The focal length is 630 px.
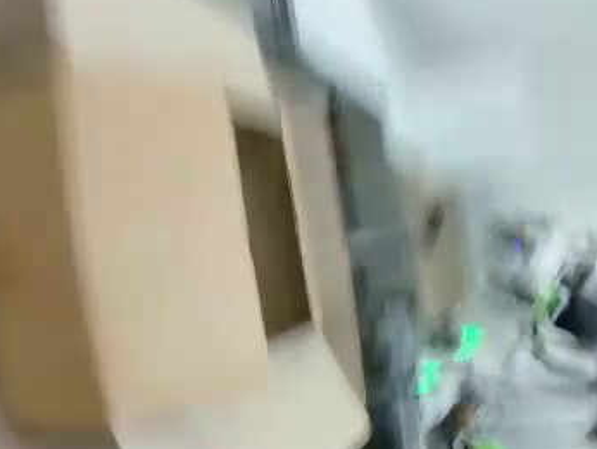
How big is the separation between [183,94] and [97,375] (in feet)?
0.775

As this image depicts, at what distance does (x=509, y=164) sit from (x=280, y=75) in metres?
1.332

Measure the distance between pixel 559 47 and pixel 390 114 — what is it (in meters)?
1.480

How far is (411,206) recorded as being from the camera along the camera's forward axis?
1.975 meters

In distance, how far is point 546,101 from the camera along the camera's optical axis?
2.925m

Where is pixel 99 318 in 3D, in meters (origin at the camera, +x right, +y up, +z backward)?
(-0.122, -0.057, -0.368)

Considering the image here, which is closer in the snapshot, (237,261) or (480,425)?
(237,261)

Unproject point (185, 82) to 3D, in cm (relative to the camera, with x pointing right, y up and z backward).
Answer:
(-9.0, 11.7, -49.7)

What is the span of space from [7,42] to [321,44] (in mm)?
807

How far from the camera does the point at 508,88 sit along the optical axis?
2061 mm

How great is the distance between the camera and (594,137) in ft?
9.364

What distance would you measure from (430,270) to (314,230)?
1163 mm

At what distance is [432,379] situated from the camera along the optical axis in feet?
5.956

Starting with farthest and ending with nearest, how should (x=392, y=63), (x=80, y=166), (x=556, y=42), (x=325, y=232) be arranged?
(x=556, y=42) > (x=392, y=63) > (x=325, y=232) > (x=80, y=166)

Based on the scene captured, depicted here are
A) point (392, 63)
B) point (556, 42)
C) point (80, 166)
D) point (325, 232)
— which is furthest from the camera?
point (556, 42)

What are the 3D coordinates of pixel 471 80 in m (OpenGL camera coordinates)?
(0.611, 0.508, -2.113)

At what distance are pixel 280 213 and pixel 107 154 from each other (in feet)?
1.019

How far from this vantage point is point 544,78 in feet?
9.563

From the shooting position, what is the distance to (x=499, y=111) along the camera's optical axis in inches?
81.45

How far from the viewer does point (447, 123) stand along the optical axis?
2.146 meters

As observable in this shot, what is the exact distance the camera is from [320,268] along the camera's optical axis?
3.171 feet

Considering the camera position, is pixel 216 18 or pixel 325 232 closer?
pixel 216 18

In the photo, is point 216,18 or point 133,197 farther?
point 216,18
